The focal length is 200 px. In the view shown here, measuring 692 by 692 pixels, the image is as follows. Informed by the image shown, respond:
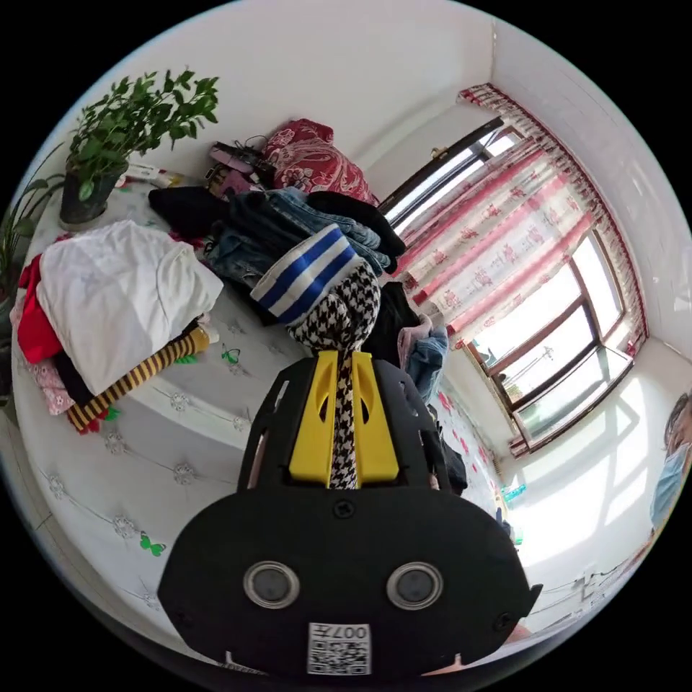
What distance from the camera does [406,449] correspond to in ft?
0.223

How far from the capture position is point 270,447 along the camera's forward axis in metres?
0.066

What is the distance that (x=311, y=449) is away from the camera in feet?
0.222

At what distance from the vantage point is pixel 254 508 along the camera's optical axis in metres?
0.044

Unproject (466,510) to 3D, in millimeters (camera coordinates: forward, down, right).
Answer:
(43, 47, 34)

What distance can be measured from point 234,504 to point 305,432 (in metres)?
0.037

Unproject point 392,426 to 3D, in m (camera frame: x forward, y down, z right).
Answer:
(0.076, 0.030, 0.016)

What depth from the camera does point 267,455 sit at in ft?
0.208

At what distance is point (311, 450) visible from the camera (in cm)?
6.7

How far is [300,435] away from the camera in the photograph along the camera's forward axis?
72 millimetres

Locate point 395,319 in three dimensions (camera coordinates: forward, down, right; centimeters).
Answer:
(61.7, -9.8, 13.6)

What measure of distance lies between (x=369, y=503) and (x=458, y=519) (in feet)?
0.089

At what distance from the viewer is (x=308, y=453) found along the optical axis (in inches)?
2.61

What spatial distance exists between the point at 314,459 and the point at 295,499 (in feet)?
0.060

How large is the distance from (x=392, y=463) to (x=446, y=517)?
0.087ft

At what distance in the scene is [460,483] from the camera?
2.484 ft

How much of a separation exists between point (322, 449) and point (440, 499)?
0.043 m

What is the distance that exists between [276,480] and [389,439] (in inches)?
1.71
